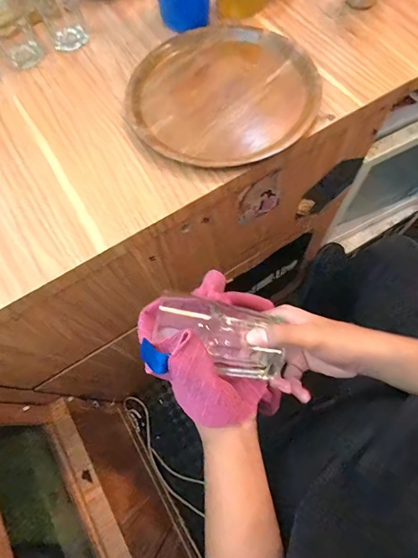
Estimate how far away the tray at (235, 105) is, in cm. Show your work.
Edges: (125, 96), (321, 96)
Real size ≈ 30.5 cm
Size in pixels = 321 - 125 = 196 px
Focal length ≈ 340 px
Depth = focal length · real size / size in pixels = 340 · 30.5 / 196 = 52.9 cm
